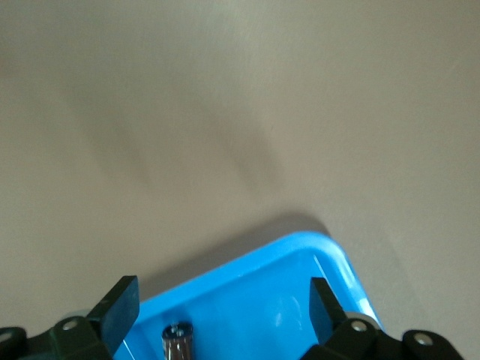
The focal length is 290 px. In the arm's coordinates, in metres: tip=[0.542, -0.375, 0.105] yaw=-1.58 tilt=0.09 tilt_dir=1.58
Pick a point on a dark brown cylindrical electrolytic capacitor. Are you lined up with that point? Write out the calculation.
Dark brown cylindrical electrolytic capacitor: at (177, 335)
Where the gripper would land: (242, 238)
Gap right in the picture: about -0.059 m
Gap up in the picture: about -0.087 m
Picture right, in the arm's axes = (cos(yaw), sin(yaw)) = (cos(-1.58), sin(-1.58)) = (-0.009, -1.000)
Picture up, in the arm's axes = (-sin(yaw), cos(yaw)) = (1.000, -0.009)
Move = gap right * picture right + gap up * picture up = -0.059 * (-0.009, -1.000) + (-0.087) * (1.000, -0.009) = (-0.086, 0.060) m
Goal = tip + move = (0.542, -0.375) + (-0.086, 0.060) = (0.456, -0.315) m
Distance to move = sqrt((-0.086)^2 + 0.060^2) = 0.105 m
Lined up (within 0.02 m)? 0.105 >= 0.02, so no
